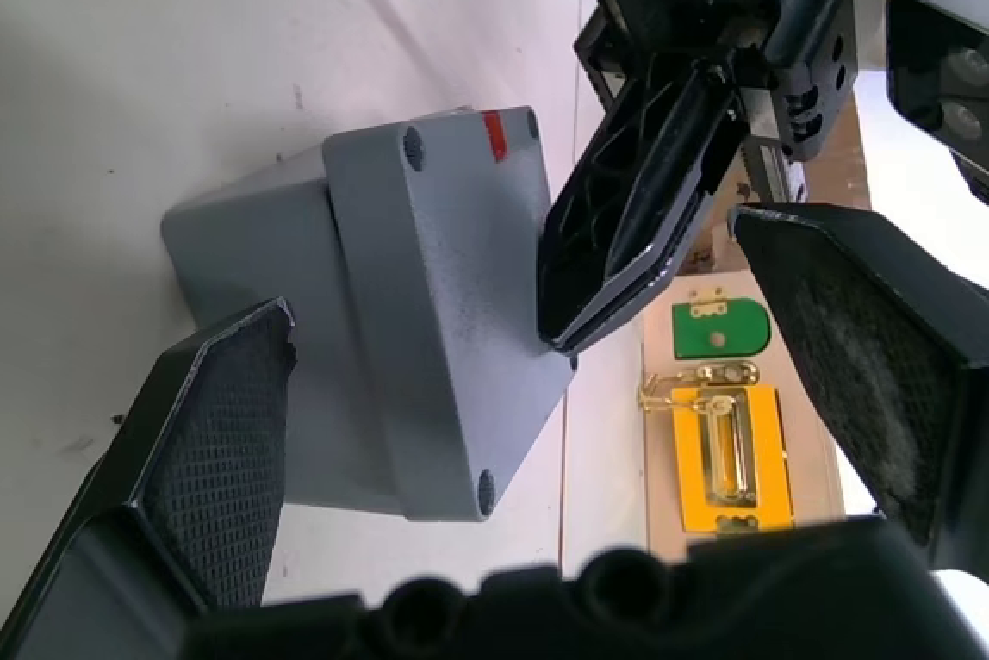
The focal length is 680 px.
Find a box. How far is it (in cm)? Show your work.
Location: (259, 280)
Opposite edges: (340, 133), (418, 521)
Apparent span = √((418 − 340)² + (521 − 133)²) = 396 px
Actual span ≈ 6.3 cm
Depth = focal length × actual span ÷ apparent span = 680 × 6.3 ÷ 396 = 10.8 cm
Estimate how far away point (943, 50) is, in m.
0.137
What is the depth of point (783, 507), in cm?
45.4
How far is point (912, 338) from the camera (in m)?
0.064
